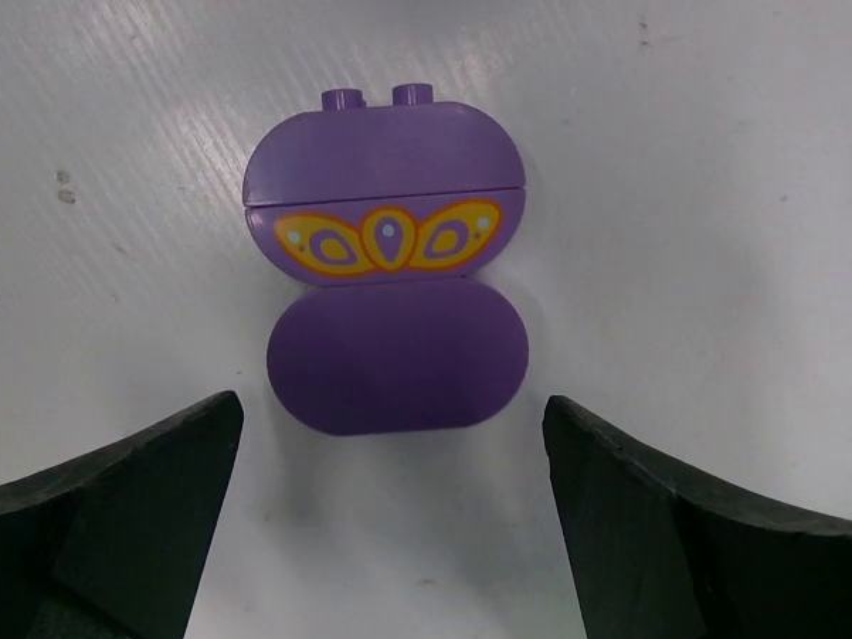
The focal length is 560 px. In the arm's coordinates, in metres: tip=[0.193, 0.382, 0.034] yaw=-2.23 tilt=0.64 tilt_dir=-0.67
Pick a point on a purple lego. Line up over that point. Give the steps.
Purple lego: at (386, 271)
Going straight down, the gripper lands at: (389, 406)
Gap right in the image ≈ 0.000 m
Gap up in the image ≈ 0.038 m
Image right, in the arm's axes = (cos(yaw), sin(yaw)) = (cos(-2.23), sin(-2.23)) = (-0.612, -0.790)
Image up, in the arm's axes = (-sin(yaw), cos(yaw)) = (0.790, -0.612)
Move = gap right * image right + gap up * image up = 0.000 * (-0.612, -0.790) + 0.038 * (0.790, -0.612) = (0.030, -0.023) m
Goal = tip + move = (0.193, 0.382) + (0.030, -0.023) = (0.223, 0.359) m
Length of the move = sqrt(0.030^2 + (-0.023)^2) = 0.038 m
Lined up to begin with (within 0.02 m)? 0.038 >= 0.02, so no
